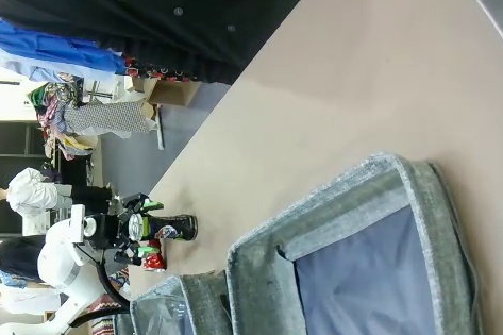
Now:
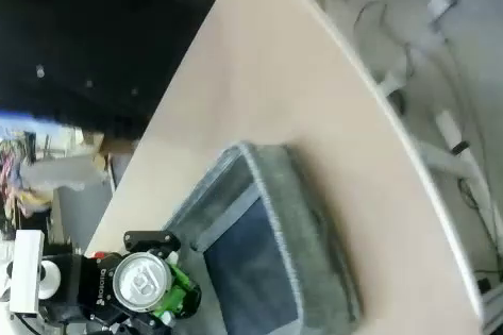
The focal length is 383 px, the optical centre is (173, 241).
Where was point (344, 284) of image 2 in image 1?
out of view
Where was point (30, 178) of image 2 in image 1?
[74, 122]
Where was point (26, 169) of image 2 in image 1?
[70, 113]
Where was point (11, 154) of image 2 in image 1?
[56, 97]
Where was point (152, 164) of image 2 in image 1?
[231, 136]
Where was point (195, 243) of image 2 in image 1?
[283, 246]
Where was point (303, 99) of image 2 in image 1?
[462, 110]
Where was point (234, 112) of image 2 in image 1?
[358, 99]
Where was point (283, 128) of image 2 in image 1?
[429, 138]
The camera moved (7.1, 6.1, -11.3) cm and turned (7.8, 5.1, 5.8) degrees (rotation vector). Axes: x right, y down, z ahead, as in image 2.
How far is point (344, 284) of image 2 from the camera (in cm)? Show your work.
Match in image 1: out of view, so can't triangulate
Depth by eye ≈ 35.4 cm
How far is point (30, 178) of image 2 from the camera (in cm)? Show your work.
Match in image 1: (74, 122)
Lens distortion: too large to triangulate
Depth by eye ≈ 266.1 cm
